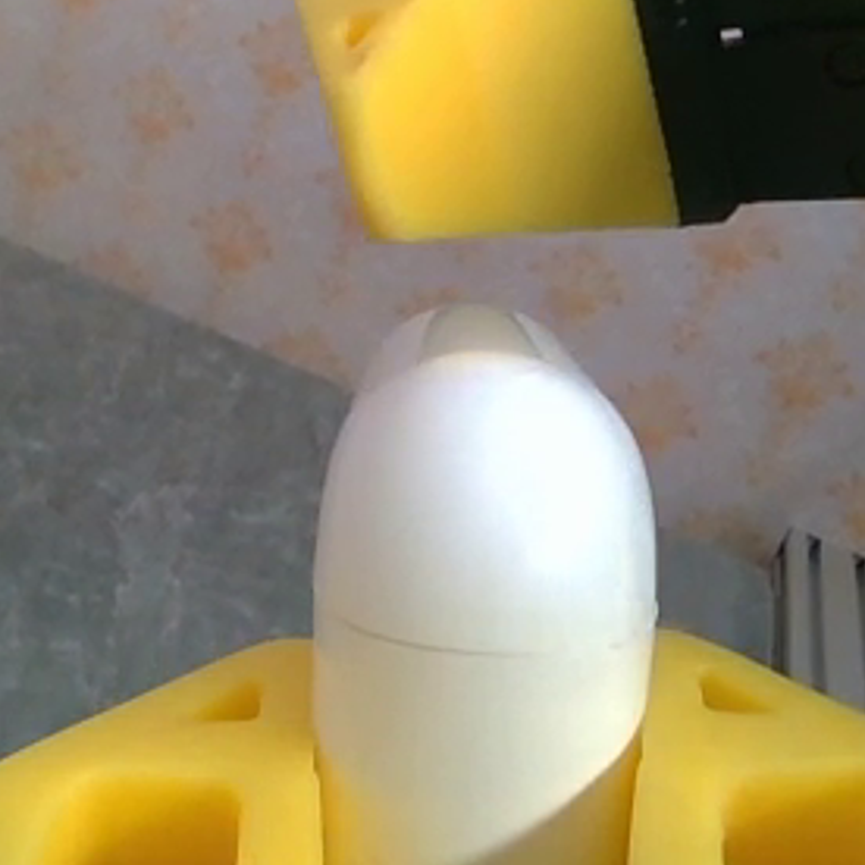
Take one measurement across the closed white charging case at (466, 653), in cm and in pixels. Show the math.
True size: about 1.9 cm
Edge pixels: (314, 653), (650, 653)
Apparent size = 650 - 314 = 336 px
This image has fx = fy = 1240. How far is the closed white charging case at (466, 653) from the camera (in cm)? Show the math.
Depth = focal length * true size / apparent size = 1240 * 1.9 / 336 = 7.0 cm
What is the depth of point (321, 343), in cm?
78.6
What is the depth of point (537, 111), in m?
0.135
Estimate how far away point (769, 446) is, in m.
0.733
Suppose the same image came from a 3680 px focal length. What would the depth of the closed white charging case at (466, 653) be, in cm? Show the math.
Depth = focal length * true size / apparent size = 3680 * 1.9 / 336 = 20.8 cm
